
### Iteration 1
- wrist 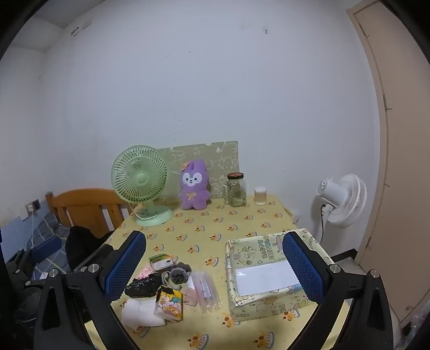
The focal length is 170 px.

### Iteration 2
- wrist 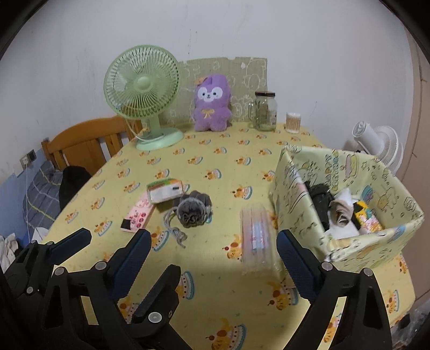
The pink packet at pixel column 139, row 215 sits 25cm from the camera.
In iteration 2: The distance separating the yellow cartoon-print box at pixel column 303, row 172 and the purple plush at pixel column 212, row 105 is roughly 42cm.
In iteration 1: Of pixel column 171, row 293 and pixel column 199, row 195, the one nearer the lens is pixel column 171, row 293.
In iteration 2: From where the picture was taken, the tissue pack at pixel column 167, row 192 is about 24cm away.
